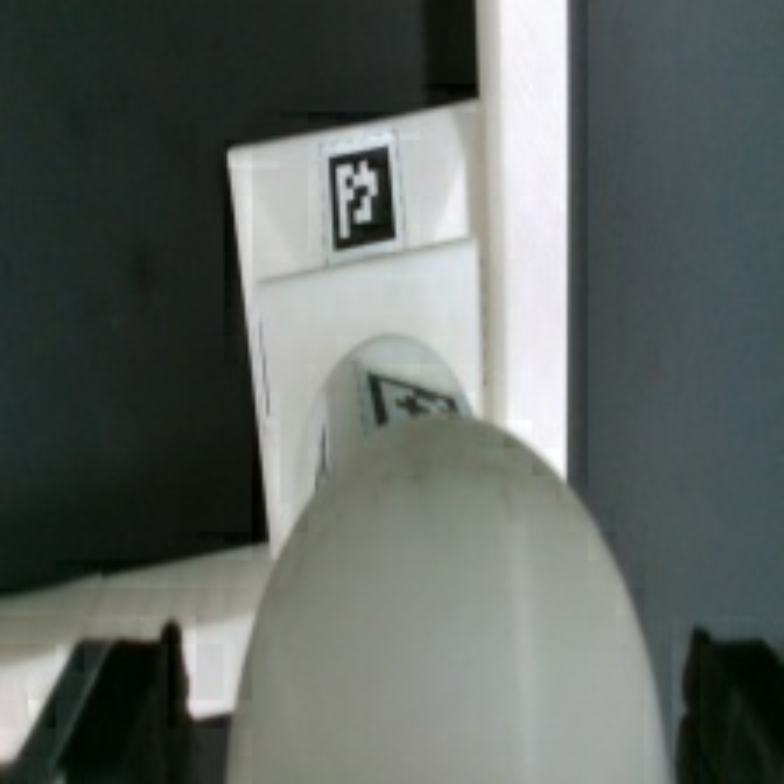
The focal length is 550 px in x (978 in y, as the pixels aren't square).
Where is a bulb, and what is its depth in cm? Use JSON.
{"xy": [439, 596], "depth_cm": 6.3}
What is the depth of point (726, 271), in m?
0.21
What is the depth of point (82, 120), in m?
0.18
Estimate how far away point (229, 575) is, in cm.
20.3
